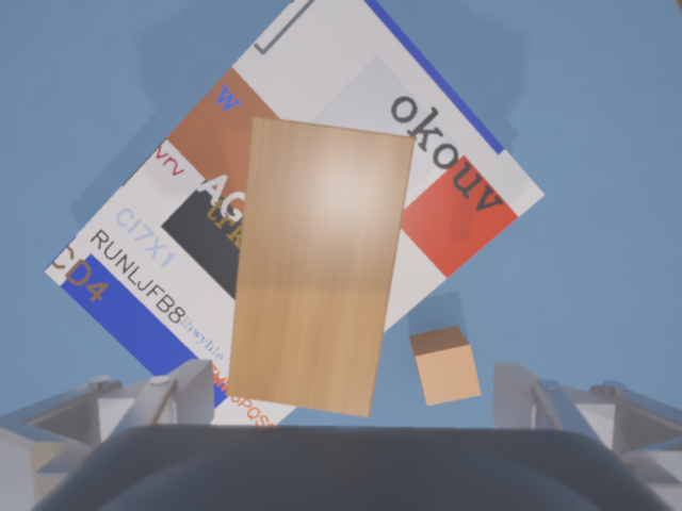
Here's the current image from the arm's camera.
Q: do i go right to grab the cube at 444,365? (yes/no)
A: yes
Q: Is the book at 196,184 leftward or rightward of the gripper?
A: left
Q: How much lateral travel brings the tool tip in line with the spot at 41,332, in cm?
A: left by 17
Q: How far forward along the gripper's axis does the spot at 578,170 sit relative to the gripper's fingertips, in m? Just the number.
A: 0.08
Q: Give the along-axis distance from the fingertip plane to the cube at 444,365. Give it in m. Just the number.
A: 0.07
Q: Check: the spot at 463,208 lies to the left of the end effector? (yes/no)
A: no
